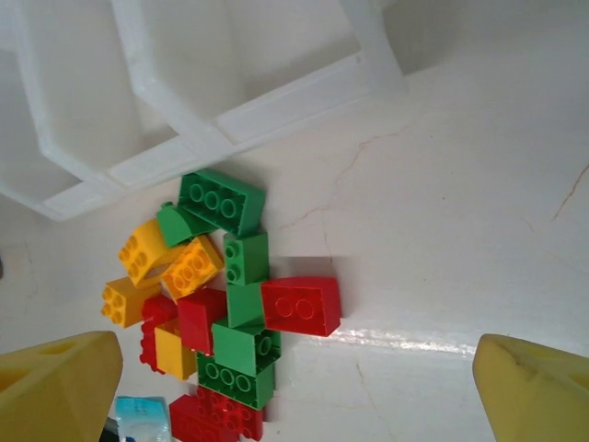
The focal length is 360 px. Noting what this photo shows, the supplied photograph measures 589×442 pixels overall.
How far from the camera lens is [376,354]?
0.227m

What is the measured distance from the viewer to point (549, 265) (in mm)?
171

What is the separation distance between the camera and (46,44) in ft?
0.818

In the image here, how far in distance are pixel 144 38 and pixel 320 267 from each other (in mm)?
167

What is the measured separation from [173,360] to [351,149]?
0.218m

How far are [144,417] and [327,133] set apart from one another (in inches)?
14.01

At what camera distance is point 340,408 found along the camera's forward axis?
9.79 inches

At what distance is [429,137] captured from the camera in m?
0.192

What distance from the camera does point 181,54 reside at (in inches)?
7.98

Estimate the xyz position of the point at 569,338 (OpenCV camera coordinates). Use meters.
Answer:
(0.132, 0.056, 0.171)

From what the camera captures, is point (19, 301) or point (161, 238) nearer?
point (161, 238)

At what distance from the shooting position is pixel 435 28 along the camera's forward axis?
183 millimetres

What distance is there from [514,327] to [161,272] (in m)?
0.254

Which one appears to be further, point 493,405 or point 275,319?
point 275,319

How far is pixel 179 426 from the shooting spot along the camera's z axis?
0.318 metres

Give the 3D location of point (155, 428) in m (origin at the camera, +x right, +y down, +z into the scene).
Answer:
(-0.142, 0.216, 0.372)

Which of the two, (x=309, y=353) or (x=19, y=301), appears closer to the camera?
(x=309, y=353)

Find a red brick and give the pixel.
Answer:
(301, 306)
